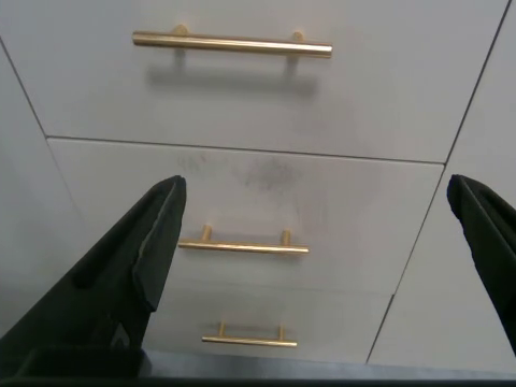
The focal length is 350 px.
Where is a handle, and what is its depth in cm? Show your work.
Position in the image: (178, 39)
Opposite edges: (132, 33), (331, 46)
Size in pixels = sqrt((331 - 132)^2 + (46 - 33)^2) = 199 px
Actual size ≈ 14.3 cm
Depth = focal length * actual size / size in pixels = 350 * 14.3 / 199 = 25.2 cm
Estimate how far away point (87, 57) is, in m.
0.290
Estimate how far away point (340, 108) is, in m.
0.320
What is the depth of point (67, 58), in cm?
29.0
